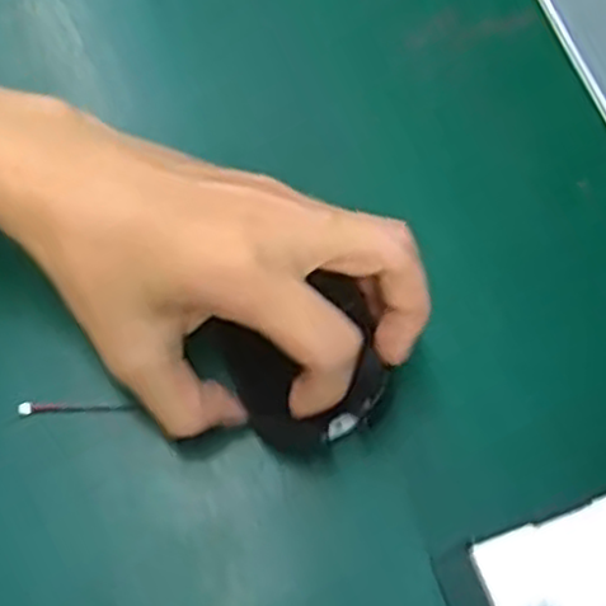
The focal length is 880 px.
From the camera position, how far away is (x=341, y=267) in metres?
0.301

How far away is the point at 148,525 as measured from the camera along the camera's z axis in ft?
1.126

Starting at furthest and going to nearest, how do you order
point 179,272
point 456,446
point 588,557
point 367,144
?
point 367,144, point 456,446, point 179,272, point 588,557

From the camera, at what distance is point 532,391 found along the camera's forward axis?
36.6 cm

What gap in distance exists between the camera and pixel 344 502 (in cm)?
35.9

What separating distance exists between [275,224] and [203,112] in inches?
5.32

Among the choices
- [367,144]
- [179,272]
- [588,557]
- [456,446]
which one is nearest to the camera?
[588,557]

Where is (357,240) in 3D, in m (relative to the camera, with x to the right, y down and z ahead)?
(0.018, -0.021, 0.300)

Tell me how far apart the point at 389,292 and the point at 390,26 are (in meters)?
0.168

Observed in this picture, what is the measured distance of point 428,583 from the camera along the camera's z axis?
0.363 metres

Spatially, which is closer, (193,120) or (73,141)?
(73,141)

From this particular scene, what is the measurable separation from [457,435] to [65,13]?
270 mm

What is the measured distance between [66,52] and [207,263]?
0.615ft

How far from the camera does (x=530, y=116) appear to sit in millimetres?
400

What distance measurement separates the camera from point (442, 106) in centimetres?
40.5

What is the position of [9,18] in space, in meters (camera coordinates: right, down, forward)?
(-0.142, -0.138, 0.421)

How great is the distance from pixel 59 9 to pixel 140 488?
9.27 inches

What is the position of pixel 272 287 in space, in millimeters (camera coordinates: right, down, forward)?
(-10, -5, 284)

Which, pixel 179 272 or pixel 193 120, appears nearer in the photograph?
pixel 179 272

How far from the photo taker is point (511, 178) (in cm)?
39.5

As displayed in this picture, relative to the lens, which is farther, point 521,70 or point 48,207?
point 521,70

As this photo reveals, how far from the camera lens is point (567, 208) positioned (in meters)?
0.387
